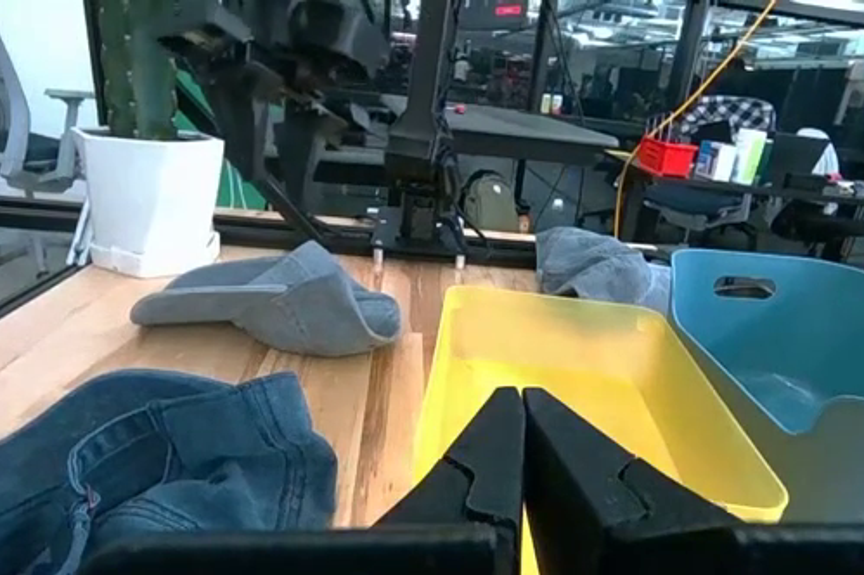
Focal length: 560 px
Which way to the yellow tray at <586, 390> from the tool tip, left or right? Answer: right
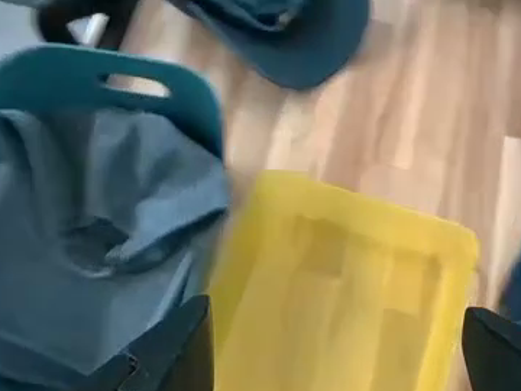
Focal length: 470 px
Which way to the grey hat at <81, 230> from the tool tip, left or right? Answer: left
